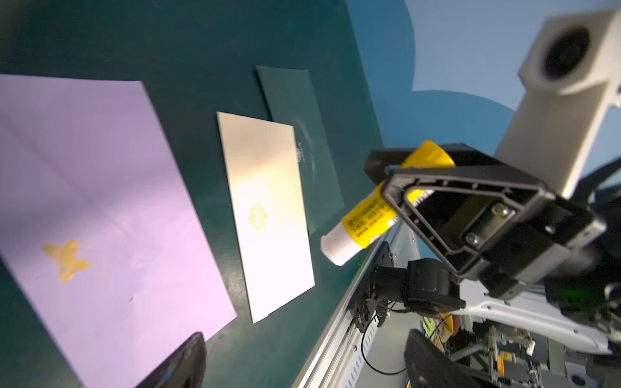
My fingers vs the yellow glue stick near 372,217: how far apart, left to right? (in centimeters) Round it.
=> right 4
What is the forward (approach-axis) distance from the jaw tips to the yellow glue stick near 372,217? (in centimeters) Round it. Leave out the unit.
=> 7
